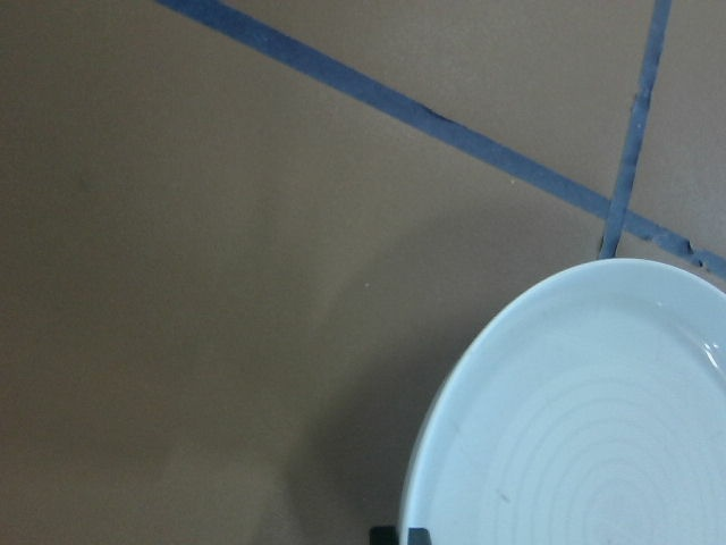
Out of the point at 116,407 and the point at 457,154, the one further from the camera is the point at 457,154.
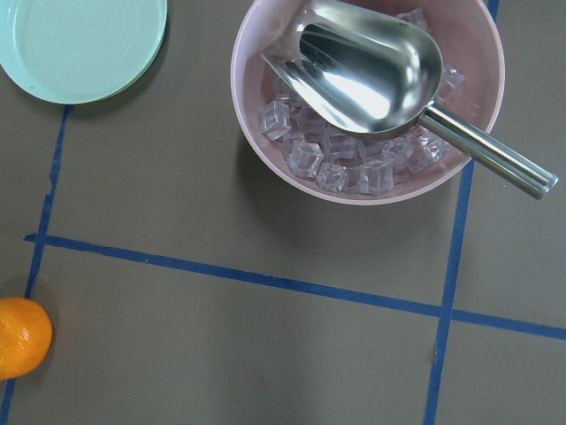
Out of the point at 57,27 and the point at 239,90, the one further from the camera is the point at 57,27.
